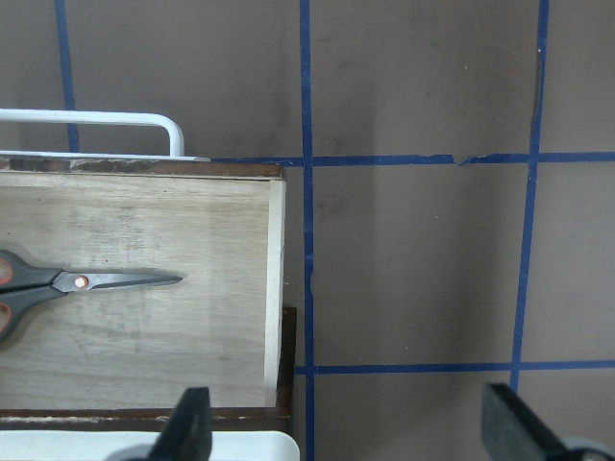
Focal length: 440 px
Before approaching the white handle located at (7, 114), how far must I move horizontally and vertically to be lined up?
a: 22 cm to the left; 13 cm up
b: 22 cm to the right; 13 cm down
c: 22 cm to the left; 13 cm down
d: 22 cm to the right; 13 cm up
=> a
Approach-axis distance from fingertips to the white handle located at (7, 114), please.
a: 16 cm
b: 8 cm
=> a
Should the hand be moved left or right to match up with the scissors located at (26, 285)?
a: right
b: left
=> b
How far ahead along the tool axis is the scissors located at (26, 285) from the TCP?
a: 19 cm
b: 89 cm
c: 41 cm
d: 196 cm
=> a
